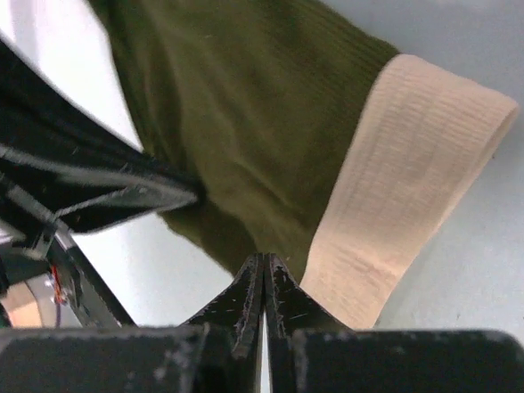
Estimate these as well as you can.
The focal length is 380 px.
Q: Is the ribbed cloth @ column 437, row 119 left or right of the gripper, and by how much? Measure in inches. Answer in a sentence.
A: The lateral offset of the ribbed cloth @ column 437, row 119 from the gripper fingertips is 1.9 inches to the right.
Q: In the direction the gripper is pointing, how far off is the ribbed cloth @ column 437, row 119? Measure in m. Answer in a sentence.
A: The gripper's remaining advance to be level with the ribbed cloth @ column 437, row 119 is 0.008 meters.
